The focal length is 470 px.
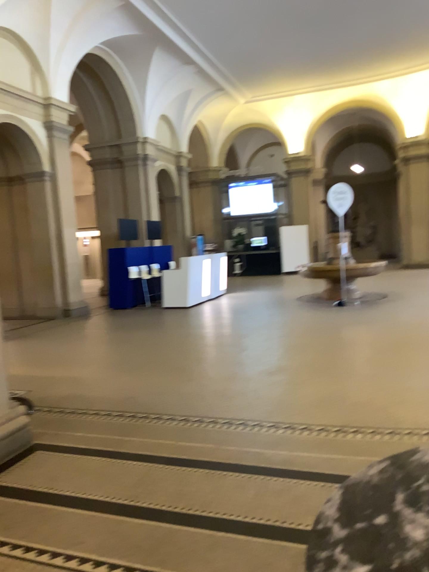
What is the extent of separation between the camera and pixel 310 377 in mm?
4719

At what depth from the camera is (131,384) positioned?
4.82 metres

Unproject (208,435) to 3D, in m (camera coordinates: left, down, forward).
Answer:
(0.04, 1.17, 3.53)

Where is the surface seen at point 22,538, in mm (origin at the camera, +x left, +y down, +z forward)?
(963, 1304, 2375)

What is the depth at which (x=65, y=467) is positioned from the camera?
3158 millimetres

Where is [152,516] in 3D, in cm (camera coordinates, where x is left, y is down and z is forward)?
(33, 126, 250)

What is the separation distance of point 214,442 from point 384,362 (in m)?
2.38

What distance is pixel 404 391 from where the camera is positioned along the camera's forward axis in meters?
4.11

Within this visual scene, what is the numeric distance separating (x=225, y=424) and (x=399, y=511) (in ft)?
10.8

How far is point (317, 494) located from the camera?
103 inches

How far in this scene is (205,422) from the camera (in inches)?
149

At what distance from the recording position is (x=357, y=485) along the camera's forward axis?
0.61 metres

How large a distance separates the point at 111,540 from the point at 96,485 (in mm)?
594

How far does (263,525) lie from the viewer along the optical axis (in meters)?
2.36

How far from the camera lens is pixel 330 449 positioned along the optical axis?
314 cm
